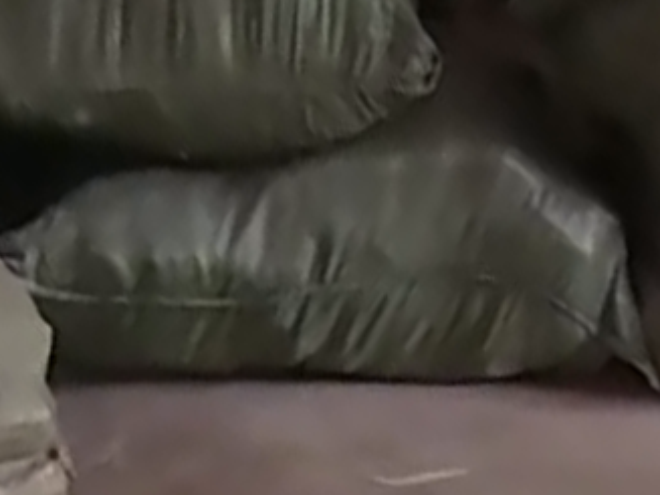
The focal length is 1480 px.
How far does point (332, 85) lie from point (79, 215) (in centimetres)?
34.0

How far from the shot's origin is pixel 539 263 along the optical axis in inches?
69.97

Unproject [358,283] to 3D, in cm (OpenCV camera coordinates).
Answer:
(3.4, 4.4, 180.2)

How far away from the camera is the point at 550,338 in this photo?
1828 mm

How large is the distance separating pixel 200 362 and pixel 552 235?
46.3cm

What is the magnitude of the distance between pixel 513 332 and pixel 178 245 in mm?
425

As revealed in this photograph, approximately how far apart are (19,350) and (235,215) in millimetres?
381

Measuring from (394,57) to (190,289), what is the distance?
371 mm

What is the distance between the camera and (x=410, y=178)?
1.743 meters

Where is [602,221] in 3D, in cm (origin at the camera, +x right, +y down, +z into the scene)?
(32.5, -3.2, 178.1)

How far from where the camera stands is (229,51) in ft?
5.553

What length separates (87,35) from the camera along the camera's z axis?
169.0 cm

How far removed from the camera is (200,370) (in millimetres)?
1872

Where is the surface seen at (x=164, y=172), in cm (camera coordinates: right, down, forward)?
(-20.6, -9.3, 183.7)

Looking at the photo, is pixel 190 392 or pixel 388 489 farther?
pixel 190 392

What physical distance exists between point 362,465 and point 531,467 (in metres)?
0.194

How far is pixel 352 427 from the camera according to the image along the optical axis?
1.775 meters

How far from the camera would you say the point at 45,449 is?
1577 millimetres

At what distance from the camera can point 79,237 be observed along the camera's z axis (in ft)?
5.728

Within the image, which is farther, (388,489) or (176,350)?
(176,350)
